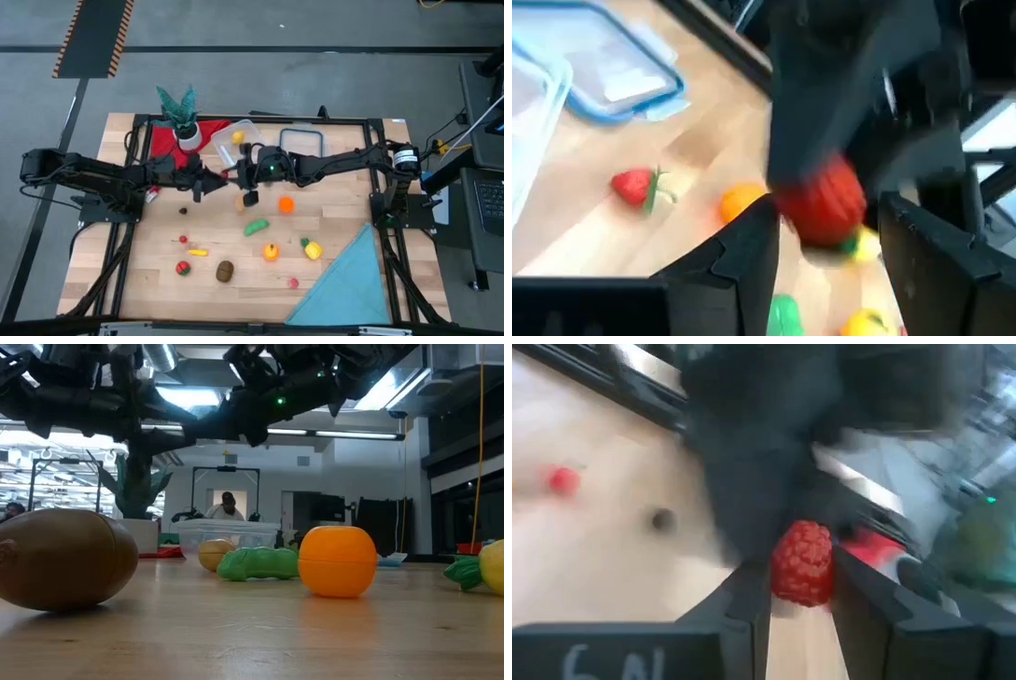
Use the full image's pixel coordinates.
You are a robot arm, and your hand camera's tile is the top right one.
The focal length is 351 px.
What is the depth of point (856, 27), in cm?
11.3
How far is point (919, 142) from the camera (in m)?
0.139
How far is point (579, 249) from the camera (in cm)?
23.8
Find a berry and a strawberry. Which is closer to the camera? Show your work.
Berry: at (819, 201), depth ≈ 9.2 cm
Strawberry: at (642, 187), depth ≈ 28.3 cm
Comparison: 9.2 < 28.3
Answer: berry
